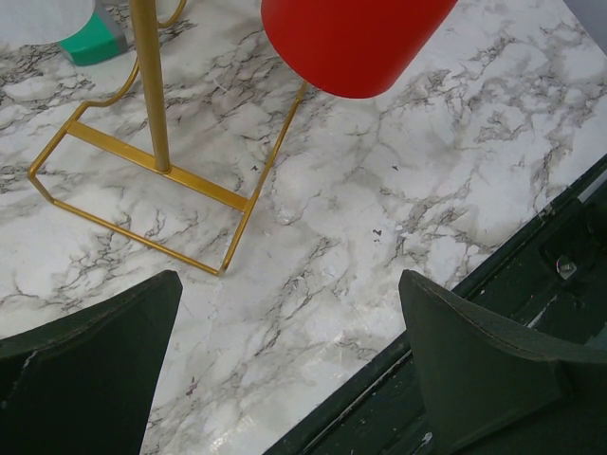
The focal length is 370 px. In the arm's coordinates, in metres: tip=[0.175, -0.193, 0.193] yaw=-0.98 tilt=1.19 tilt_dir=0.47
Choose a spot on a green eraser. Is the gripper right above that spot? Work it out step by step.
Green eraser: pixel (100, 42)
Going straight down, the gripper lands at: (240, 316)
Offset right in the picture ~ -0.139 m
Offset up in the picture ~ 0.236 m
Picture right, in the arm's axes = (cos(yaw), sin(yaw)) = (cos(-0.98), sin(-0.98)) = (0.557, -0.830)
Picture up, in the arm's axes = (-sin(yaw), cos(yaw)) = (0.830, 0.557)
Move = offset right * picture right + offset up * picture up = -0.139 * (0.557, -0.830) + 0.236 * (0.830, 0.557) = (0.118, 0.247) m
Goal = tip + move = (0.175, -0.193) + (0.118, 0.247) = (0.293, 0.054) m
Distance to move = sqrt(0.118**2 + 0.247**2) = 0.274 m
Lined up (within 0.02 m)? 0.274 >= 0.02, so no
